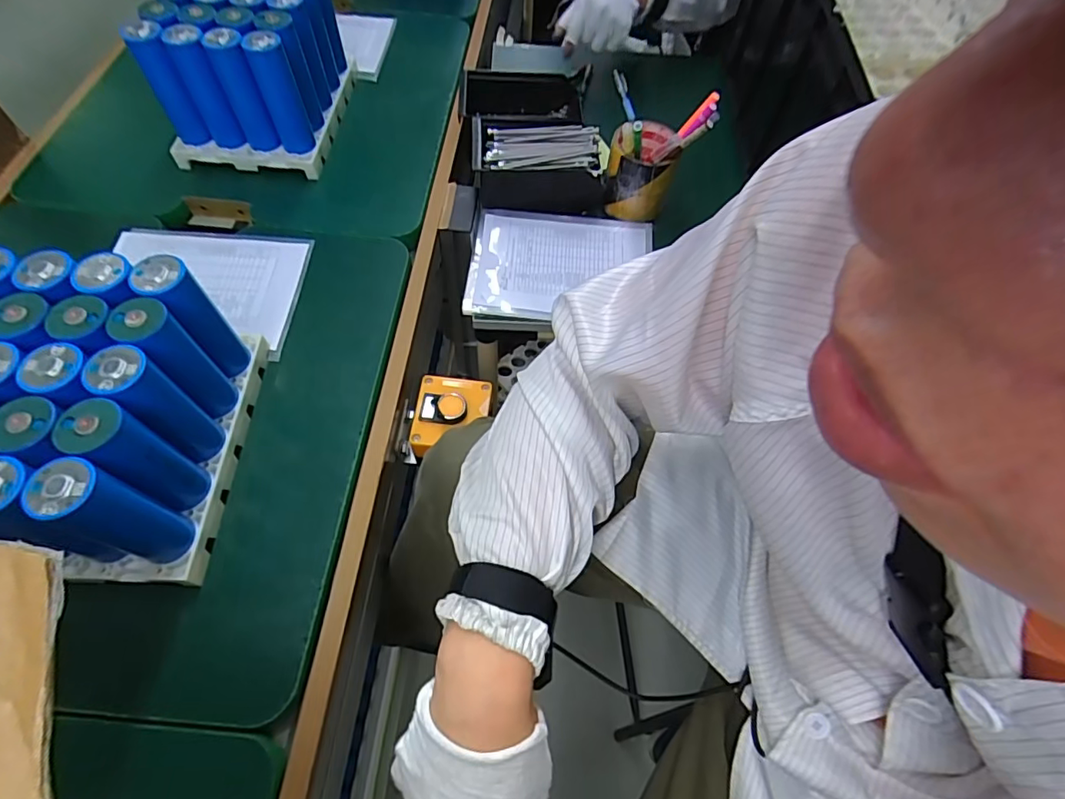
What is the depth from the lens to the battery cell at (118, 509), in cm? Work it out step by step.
Edge pixels: (28, 479), (194, 539)
Physical size across the line of sight: about 12.8 cm
Apparent size = sqrt((194 - 28)^2 + (539 - 479)^2) = 177 px
Focal length: about 530 px
Distance = focal length * physical size / apparent size = 530 * 12.8 / 177 = 38.3 cm
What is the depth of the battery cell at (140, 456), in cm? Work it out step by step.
Edge pixels: (59, 415), (208, 492)
Physical size across the line of sight: about 12.5 cm
Apparent size = sqrt((208 - 59)^2 + (492 - 415)^2) = 168 px
Distance = focal length * physical size / apparent size = 530 * 12.5 / 168 = 39.4 cm
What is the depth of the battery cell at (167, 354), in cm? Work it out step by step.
Edge pixels: (113, 308), (236, 404)
Physical size across the line of sight: about 12.8 cm
Apparent size = sqrt((236 - 113)^2 + (404 - 308)^2) = 156 px
Distance = focal length * physical size / apparent size = 530 * 12.8 / 156 = 43.5 cm
